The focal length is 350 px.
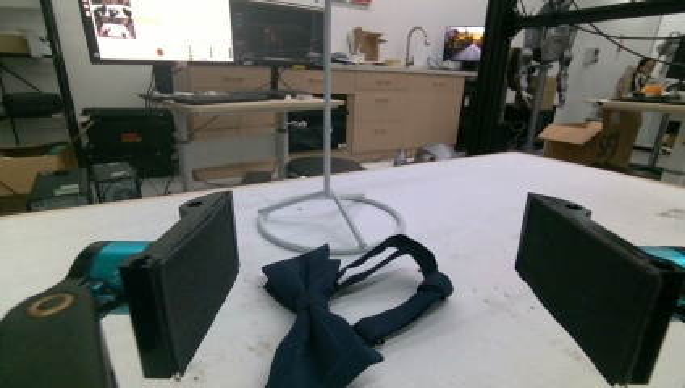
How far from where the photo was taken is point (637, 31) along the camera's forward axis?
3610 millimetres

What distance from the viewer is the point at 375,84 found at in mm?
2973

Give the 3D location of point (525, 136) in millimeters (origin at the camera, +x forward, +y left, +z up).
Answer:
(3609, -1892, 594)

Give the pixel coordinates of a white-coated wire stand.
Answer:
(328, 212)

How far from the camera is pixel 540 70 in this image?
3252mm

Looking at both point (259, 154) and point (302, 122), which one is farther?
point (302, 122)

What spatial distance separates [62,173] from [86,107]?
4.807 feet

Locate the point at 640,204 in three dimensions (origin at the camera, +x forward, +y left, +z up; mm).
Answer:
(422, -362, -13)

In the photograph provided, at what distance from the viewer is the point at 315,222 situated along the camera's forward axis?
33.9 centimetres

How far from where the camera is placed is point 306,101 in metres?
1.699

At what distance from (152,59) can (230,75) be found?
96.3 cm

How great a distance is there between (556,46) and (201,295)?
3.907m

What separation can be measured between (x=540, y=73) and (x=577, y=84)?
1.232 meters

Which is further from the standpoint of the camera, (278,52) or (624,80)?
(624,80)

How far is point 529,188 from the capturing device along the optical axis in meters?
0.468

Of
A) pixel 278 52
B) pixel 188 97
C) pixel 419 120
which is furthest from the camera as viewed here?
pixel 419 120

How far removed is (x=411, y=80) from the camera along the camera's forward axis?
3.155m

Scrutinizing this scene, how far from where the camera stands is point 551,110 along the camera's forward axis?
3.832 m
